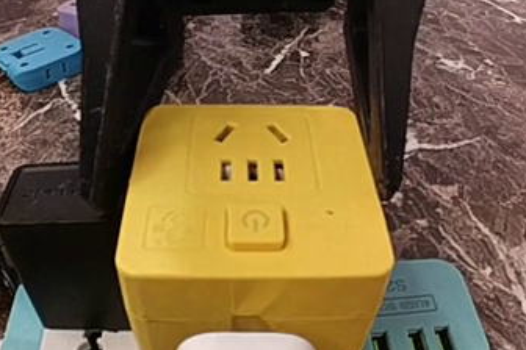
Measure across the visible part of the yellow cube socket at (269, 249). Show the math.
Physical span ≈ 5.7 cm
Edge pixels: (118, 249), (390, 249)
Span in pixels = 390 - 118 = 272 px
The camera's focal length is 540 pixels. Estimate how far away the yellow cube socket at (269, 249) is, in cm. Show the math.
Depth = focal length × physical span / span in pixels = 540 × 5.7 / 272 = 11.3 cm
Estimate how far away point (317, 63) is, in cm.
36.5
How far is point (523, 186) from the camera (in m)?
0.266
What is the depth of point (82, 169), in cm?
11.9
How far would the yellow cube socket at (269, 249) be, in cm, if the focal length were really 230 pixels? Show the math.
Depth = focal length × physical span / span in pixels = 230 × 5.7 / 272 = 4.8 cm
